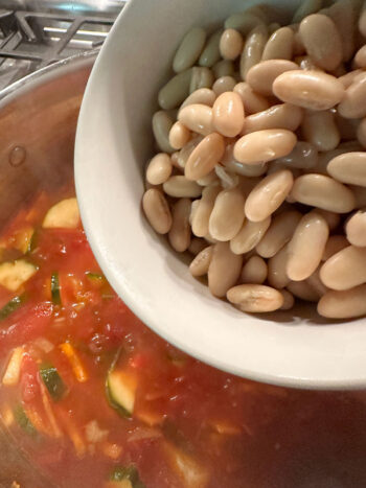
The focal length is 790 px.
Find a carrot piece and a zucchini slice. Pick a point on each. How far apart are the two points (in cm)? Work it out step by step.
Carrot piece: pixel (74, 362), depth ≈ 29.4 cm
Zucchini slice: pixel (120, 389), depth ≈ 28.7 cm
Offset across the image ≈ 2.0 cm
Depth offset = 29.4 − 28.7 = 0.7 cm
Distance = √(offset across the image² + depth offset²) = √(2.0² + 0.7²) = 2.1 cm
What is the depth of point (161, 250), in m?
0.238
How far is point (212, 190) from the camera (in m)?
0.229
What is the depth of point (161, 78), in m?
0.257
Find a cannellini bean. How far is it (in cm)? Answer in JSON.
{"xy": [309, 89], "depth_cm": 20.9}
